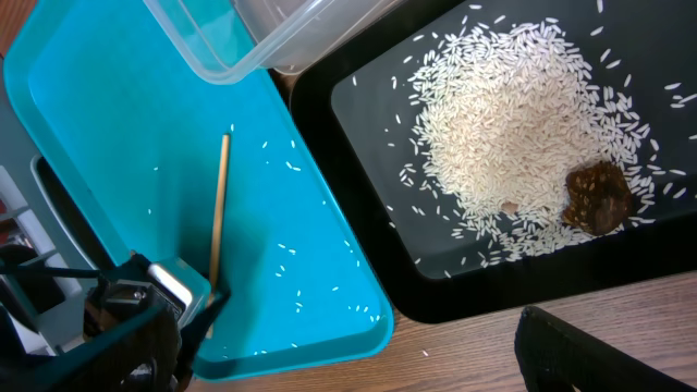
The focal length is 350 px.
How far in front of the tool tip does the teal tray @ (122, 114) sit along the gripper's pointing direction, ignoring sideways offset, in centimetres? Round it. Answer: The teal tray @ (122, 114) is 27 centimetres ahead.
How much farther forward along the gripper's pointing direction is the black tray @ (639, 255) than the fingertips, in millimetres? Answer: 104 millimetres.
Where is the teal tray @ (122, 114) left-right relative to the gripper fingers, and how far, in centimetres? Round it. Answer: 22 centimetres left, approximately.
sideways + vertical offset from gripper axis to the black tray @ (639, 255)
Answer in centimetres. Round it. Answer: It's 17 centimetres right and 5 centimetres down.
